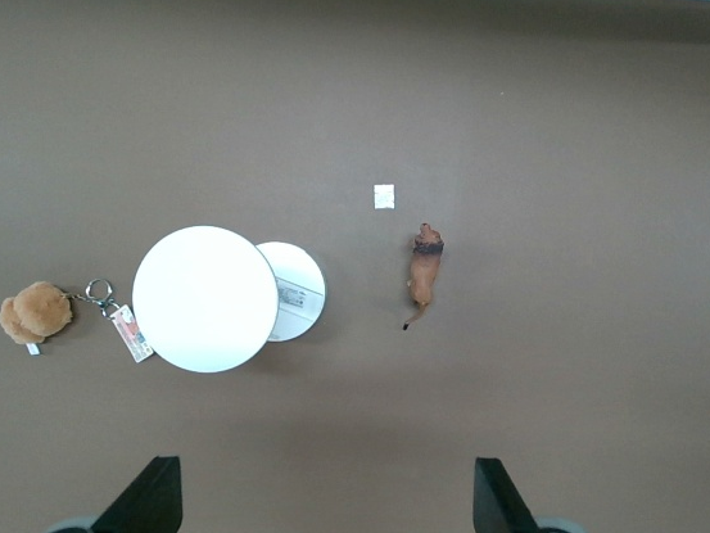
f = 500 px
Operator: What's the distance from my viewpoint to pixel (71, 353), in cm?
Robot: 61.9 centimeters
Operator: please estimate depth for the table @ (329, 522)
Measure in cm.
Robot: 62.2 centimeters
Operator: Give me the range from the camera to pixel (113, 96). Measure in cm.
Robot: 61.7 centimeters
Operator: how far apart pixel (112, 188) and the table @ (329, 522)
Measure in cm.
Robot: 49.9 centimeters
Operator: How much is the distance from pixel (80, 90) to pixel (355, 513), in cm?
Robot: 62.8 centimeters
Operator: distance camera pixel (298, 278)
Measure in cm.
Robot: 58.6 centimeters
Operator: What depth would a depth sensor at the camera report for pixel (355, 513), in cm?
Robot: 62.2 centimeters
